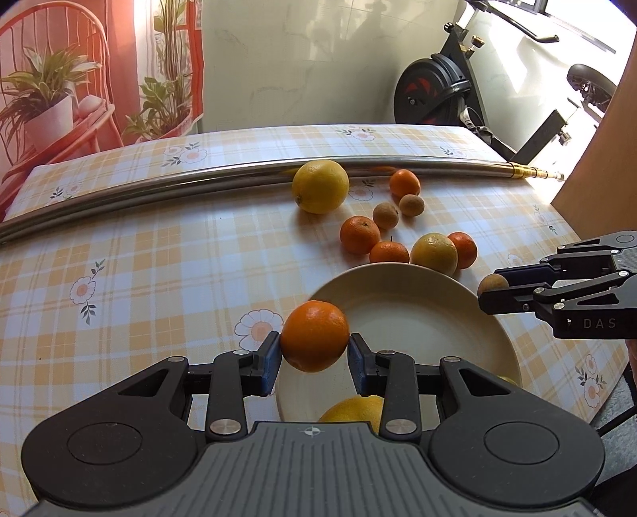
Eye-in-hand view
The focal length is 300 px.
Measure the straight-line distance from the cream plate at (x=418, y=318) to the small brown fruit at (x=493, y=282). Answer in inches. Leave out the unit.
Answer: 3.0
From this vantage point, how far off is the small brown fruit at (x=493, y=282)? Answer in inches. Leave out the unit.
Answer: 7.5
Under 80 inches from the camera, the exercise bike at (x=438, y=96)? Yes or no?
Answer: Yes
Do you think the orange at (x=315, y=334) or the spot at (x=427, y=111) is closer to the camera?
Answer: orange at (x=315, y=334)
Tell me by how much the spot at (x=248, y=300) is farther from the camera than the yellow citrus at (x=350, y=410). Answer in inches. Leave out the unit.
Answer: 3.6
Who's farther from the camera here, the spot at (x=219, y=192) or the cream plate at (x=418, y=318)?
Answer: spot at (x=219, y=192)
